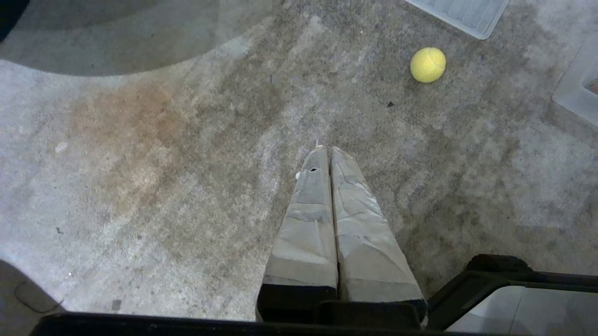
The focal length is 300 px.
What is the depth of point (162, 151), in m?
0.624
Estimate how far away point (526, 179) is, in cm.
60.4
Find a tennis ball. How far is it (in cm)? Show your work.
Position in the image: (428, 61)
Opposite edges: (410, 65), (445, 65)
Size in the image = 445 - 410 = 35 px
Real size ~ 6.4 cm
Distance from the camera = focal length * real size / size in the image = 300 * 6.4 / 35 = 54.9 cm
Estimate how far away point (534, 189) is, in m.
0.602
